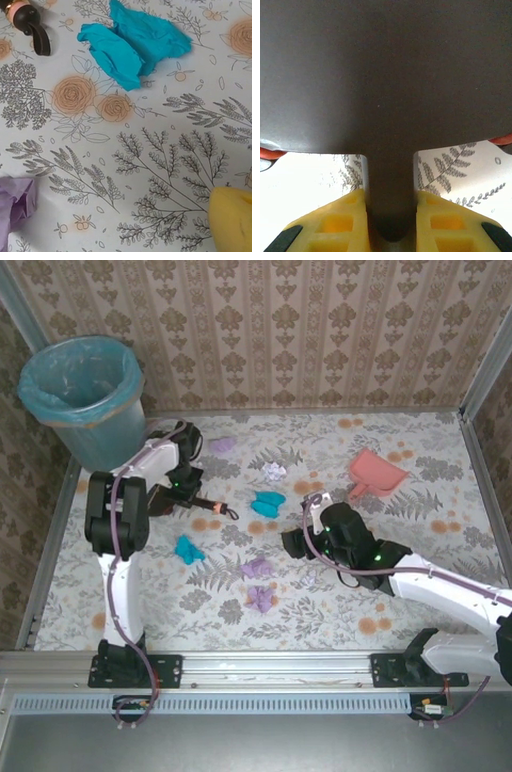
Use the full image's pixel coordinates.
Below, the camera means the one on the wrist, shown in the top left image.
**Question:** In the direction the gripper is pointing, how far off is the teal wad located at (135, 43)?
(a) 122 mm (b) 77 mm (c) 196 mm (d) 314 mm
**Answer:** c

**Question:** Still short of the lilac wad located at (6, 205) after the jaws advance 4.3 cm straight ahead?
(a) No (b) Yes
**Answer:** b

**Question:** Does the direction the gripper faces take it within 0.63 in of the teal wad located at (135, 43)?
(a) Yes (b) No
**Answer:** b

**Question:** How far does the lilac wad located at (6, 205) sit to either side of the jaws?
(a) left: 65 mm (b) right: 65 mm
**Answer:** a

